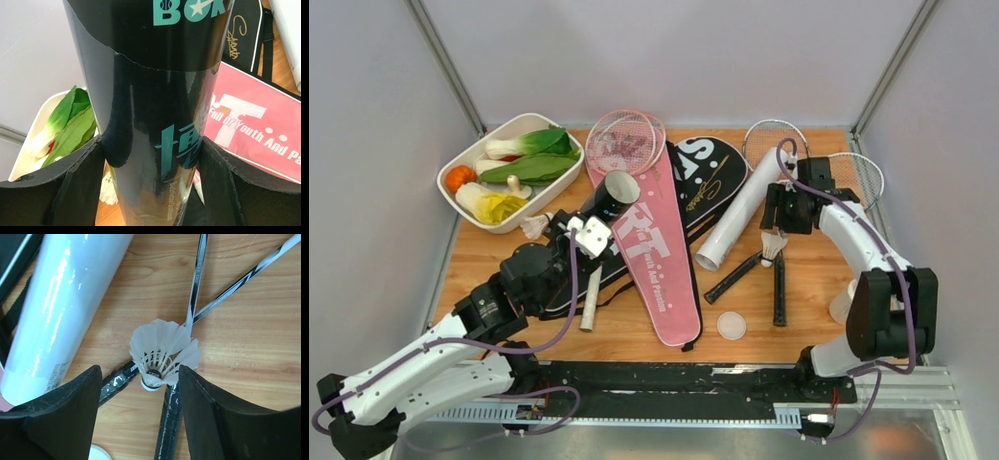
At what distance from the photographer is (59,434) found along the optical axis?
2.87 inches

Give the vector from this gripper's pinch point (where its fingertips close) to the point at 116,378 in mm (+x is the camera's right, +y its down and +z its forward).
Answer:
(-25, 19, 84)

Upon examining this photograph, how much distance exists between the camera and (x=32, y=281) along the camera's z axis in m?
0.176

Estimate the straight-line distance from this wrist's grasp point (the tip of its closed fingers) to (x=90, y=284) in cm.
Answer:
8.0

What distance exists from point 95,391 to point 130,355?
0.118 meters

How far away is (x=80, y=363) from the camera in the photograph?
0.852 ft

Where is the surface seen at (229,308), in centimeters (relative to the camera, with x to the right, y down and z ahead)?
(8.0, -3.9, 20.8)

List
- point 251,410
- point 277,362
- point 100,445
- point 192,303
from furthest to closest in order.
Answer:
1. point 100,445
2. point 277,362
3. point 192,303
4. point 251,410

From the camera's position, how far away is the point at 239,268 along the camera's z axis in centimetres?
19.3

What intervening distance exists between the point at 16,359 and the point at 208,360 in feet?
0.681

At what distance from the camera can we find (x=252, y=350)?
22.0 cm

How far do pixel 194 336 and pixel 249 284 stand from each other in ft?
0.235

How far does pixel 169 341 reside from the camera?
0.620 ft

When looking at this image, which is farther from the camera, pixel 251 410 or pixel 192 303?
pixel 192 303

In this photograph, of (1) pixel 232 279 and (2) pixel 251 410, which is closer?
(2) pixel 251 410

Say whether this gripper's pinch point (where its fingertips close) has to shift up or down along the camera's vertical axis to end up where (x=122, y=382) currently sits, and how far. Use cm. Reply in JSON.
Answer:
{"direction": "down", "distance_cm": 2.4}

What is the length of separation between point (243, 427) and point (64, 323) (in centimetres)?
16.9

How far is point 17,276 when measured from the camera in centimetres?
22.2

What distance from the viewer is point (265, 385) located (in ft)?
0.757

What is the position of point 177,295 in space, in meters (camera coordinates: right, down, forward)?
(0.028, -0.053, 0.212)

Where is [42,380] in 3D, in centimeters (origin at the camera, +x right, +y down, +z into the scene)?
(-11.7, 3.6, 21.1)

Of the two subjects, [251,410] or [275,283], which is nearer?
[251,410]

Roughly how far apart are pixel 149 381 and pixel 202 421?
100 mm

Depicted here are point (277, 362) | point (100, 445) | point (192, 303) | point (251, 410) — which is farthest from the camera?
point (100, 445)

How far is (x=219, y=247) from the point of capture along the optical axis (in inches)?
7.47

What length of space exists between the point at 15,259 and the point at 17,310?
6.5cm

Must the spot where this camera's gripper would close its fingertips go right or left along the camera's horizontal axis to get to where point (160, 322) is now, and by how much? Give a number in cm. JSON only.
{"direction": "right", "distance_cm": 2.3}
